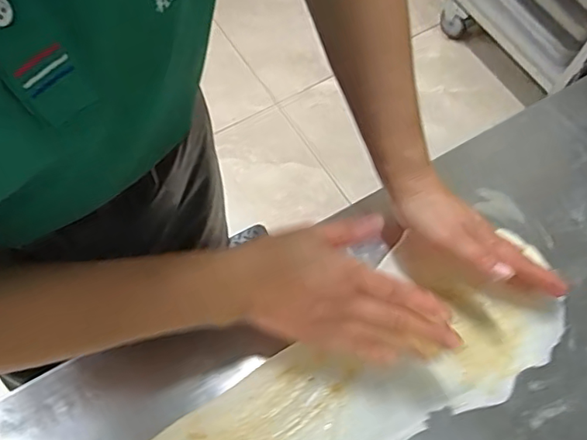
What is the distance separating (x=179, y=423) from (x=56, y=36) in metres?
0.318

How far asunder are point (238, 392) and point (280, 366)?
41mm

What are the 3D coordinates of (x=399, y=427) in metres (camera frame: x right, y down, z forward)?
(0.086, 0.171, 0.424)

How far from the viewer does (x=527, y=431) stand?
0.434 m

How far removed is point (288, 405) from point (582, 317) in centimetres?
27.3

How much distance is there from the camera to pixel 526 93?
1.643m

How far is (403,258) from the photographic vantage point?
1.654 ft

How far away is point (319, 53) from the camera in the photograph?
1.773 m

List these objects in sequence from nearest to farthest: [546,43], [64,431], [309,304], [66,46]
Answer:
[66,46], [309,304], [64,431], [546,43]

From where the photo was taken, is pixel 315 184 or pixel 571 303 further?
pixel 315 184

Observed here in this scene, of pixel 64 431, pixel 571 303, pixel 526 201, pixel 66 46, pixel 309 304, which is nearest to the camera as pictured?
pixel 66 46

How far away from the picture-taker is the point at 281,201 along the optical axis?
1.500m

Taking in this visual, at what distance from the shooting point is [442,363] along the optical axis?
448 mm

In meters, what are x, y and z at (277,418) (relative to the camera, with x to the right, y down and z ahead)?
(-0.013, 0.163, 0.420)

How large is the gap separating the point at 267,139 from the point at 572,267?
3.841 feet

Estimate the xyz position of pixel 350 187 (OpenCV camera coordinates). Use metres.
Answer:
(0.154, -0.083, 1.506)

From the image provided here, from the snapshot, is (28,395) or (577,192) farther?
(577,192)

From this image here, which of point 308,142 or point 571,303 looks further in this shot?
point 308,142

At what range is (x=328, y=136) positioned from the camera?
1568 millimetres

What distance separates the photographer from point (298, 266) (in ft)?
1.236

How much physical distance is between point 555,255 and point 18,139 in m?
0.461

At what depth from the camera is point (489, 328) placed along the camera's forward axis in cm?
46.8

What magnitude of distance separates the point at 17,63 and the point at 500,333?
421 millimetres
